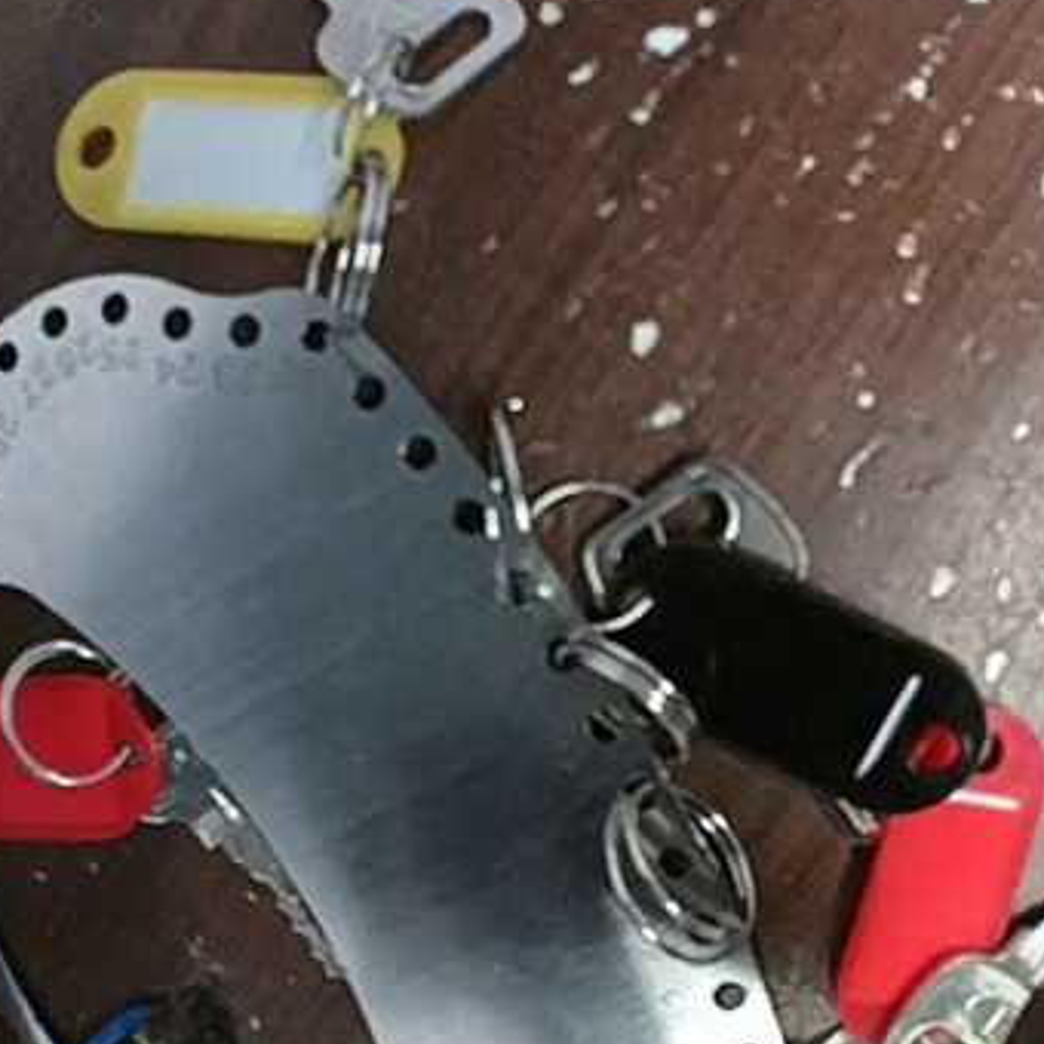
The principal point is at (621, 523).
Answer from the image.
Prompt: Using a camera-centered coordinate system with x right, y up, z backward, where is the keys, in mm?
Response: (-31, 65, -120)

